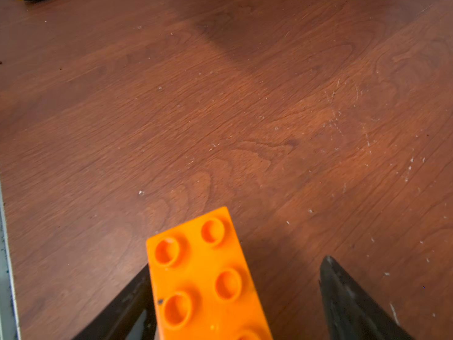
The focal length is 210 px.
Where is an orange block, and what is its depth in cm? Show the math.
Pixel: (204, 293)
Edges: (155, 305), (249, 272)
Size in the image = sqrt((249 - 155)^2 + (305 - 272)^2) = 100 px
Real size ≈ 2.9 cm
Depth = focal length * real size / size in the image = 210 * 2.9 / 100 = 6.1 cm
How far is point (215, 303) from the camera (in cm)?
6.1
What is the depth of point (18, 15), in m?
0.25
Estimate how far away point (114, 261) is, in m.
0.12
